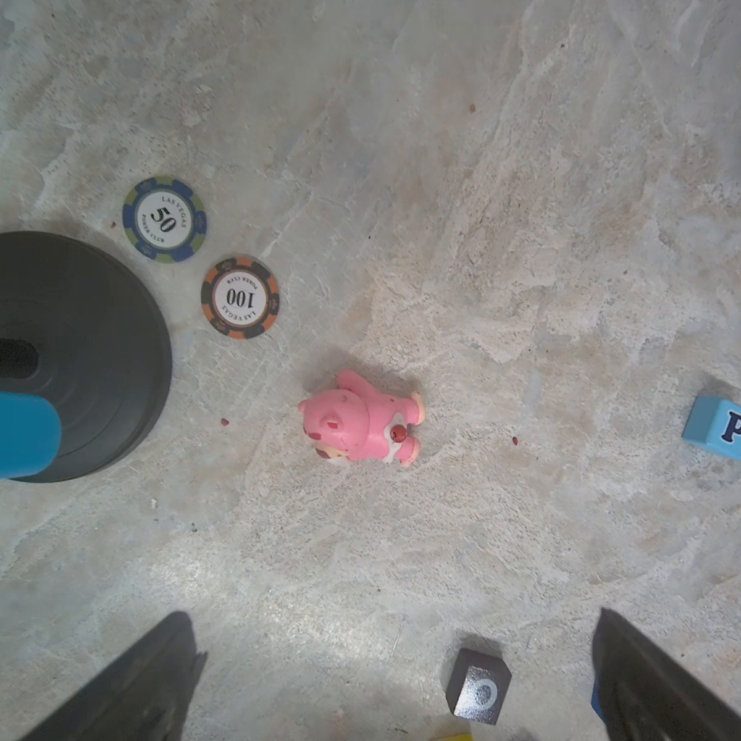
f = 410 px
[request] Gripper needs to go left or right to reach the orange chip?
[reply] Left
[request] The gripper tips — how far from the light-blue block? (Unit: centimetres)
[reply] 24.3 cm
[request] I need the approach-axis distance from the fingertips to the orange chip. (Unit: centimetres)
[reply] 15.0 cm
